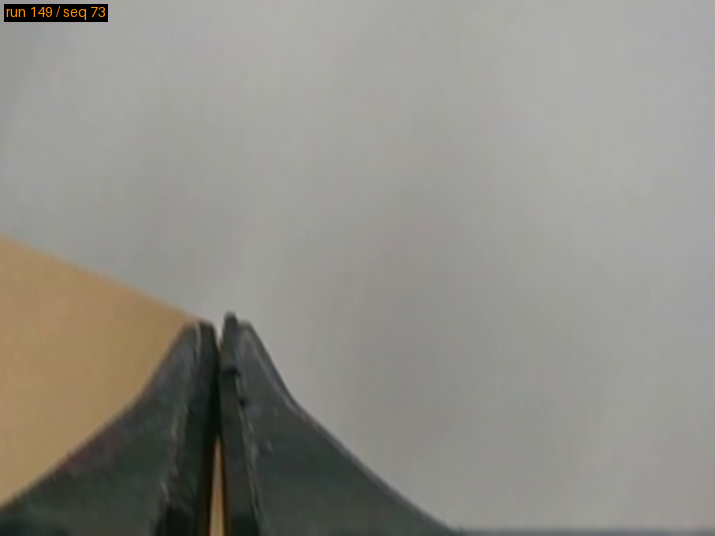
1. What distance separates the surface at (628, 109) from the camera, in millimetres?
424 mm
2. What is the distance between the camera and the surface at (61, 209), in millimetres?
474 mm
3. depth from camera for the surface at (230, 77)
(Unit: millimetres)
474 mm
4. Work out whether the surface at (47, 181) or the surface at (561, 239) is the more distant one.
The surface at (47, 181)
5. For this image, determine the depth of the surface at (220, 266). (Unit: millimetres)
445 mm
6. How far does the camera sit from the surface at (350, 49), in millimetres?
463 mm
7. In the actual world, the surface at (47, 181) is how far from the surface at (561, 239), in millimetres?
269 mm
